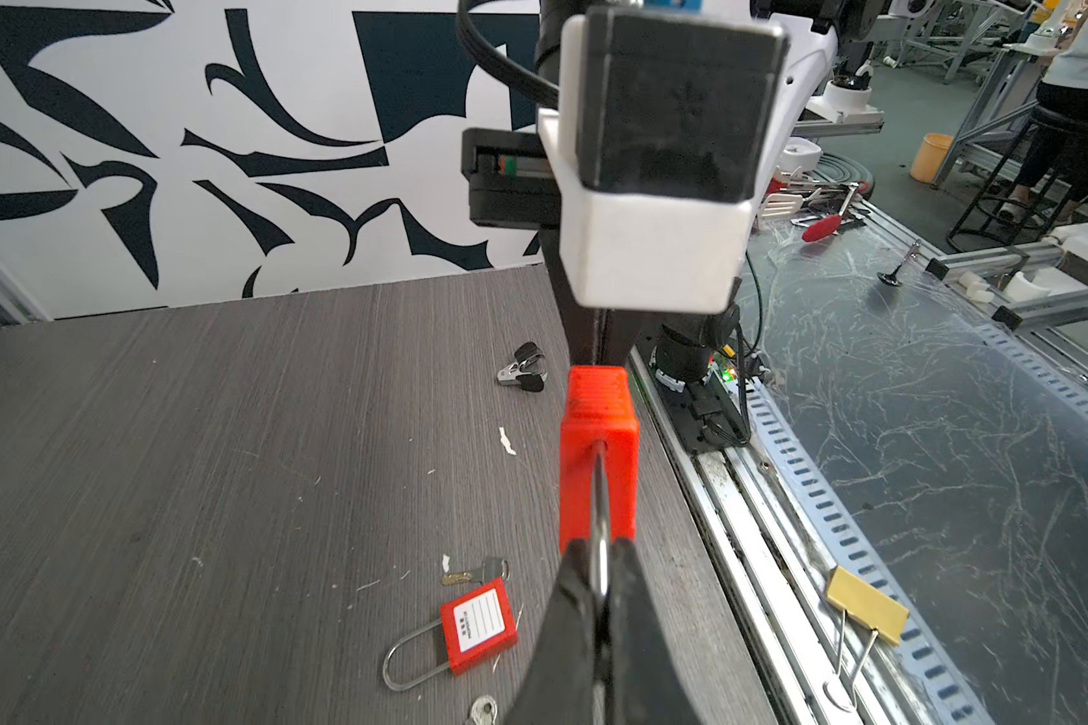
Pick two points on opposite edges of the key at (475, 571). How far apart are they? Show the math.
True size ≈ 5.2 cm
Edges: (442, 578), (508, 566)
Apparent size = √((508 − 442)² + (578 − 566)²) = 67 px
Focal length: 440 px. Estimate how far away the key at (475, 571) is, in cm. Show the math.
Distance from the camera = focal length × true size / apparent size = 440 × 5.2 / 67 = 34.1 cm
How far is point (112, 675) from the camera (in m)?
0.29
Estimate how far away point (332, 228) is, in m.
0.61
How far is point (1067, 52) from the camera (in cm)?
189.1
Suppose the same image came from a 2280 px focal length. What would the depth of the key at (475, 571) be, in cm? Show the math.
Distance from the camera = focal length × true size / apparent size = 2280 × 5.2 / 67 = 177.0 cm
